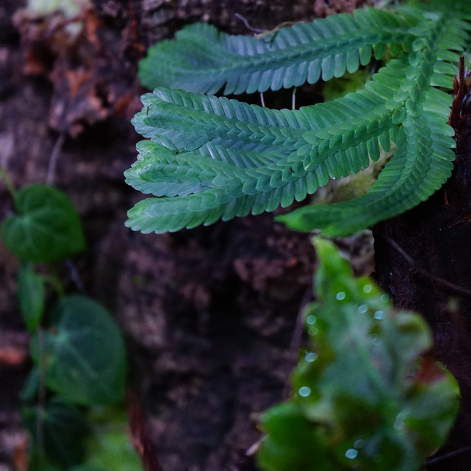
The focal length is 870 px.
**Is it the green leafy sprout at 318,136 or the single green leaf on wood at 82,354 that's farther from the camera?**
the single green leaf on wood

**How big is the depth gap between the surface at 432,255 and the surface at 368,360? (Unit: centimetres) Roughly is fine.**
3 centimetres

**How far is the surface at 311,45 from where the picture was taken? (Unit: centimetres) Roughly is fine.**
16 centimetres

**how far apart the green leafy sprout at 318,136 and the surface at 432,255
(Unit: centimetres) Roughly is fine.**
3 centimetres

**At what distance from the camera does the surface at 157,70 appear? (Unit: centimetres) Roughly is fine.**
16 centimetres

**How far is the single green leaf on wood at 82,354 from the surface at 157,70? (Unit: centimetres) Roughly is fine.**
7 centimetres

